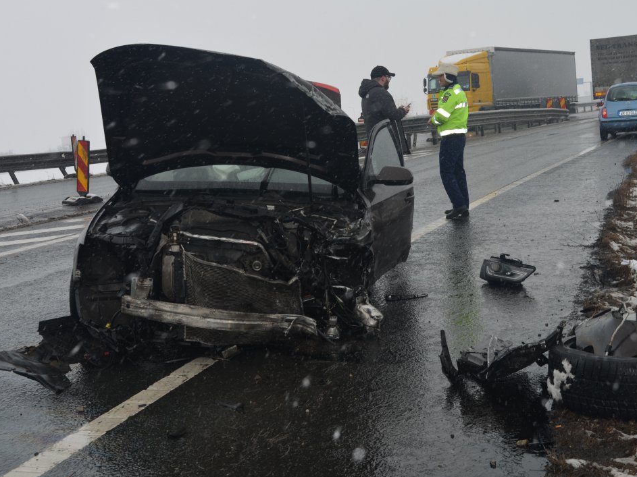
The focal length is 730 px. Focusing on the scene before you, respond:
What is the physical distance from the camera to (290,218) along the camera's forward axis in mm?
4620

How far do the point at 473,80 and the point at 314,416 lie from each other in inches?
1269

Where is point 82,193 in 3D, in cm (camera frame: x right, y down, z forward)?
(-479, -92, 1496)

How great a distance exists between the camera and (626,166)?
14281 millimetres

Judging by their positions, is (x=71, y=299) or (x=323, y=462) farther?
(x=71, y=299)

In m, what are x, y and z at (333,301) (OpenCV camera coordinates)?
(0.09, 0.40, 4.61)

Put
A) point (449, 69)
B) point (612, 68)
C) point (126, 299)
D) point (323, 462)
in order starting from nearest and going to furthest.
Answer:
point (323, 462) → point (126, 299) → point (449, 69) → point (612, 68)

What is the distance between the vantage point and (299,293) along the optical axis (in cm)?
437

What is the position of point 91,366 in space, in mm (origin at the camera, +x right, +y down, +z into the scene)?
(-1405, 795, 4562)

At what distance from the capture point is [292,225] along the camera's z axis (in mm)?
4577

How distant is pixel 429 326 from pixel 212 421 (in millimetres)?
1960

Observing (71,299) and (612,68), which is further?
(612,68)

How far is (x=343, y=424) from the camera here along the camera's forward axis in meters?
3.61

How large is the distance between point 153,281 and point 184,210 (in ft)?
1.78

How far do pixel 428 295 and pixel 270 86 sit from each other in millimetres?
2248

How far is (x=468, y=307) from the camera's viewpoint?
554cm

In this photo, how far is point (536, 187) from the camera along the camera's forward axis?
39.6ft

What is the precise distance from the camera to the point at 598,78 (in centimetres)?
4278

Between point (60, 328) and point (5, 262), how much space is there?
4367 millimetres

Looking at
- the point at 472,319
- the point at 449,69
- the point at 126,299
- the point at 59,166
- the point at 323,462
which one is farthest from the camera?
the point at 59,166

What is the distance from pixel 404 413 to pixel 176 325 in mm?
1421

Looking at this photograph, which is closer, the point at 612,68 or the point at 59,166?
the point at 59,166

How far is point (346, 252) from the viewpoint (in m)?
4.65
